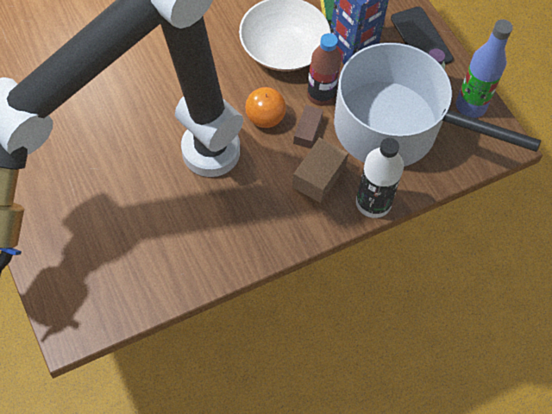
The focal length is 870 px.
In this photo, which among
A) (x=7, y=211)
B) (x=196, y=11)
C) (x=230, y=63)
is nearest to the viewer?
(x=196, y=11)

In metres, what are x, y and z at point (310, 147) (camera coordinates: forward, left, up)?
(1.608, -0.064, 0.110)

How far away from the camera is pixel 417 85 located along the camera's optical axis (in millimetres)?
1659

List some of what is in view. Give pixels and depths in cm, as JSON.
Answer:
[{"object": "pot", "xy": [402, 103], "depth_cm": 166.4}]

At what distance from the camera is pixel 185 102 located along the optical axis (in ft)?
4.834

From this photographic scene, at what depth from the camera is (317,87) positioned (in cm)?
161.2

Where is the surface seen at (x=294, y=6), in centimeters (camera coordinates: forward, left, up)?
(172.2, -3.7, 39.5)

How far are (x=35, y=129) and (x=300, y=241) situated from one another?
499 millimetres

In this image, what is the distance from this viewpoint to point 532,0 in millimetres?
2754

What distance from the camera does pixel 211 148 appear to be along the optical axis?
1485mm

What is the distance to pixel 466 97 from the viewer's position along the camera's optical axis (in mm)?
1622

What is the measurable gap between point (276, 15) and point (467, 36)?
1.120 m

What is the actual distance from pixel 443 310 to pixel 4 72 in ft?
4.037

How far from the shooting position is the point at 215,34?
173.0 cm

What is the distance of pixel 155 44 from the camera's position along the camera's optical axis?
1.714 meters

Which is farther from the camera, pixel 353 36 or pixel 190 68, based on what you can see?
pixel 353 36

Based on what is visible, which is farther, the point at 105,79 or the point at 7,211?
the point at 105,79

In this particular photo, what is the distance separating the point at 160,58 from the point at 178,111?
257mm
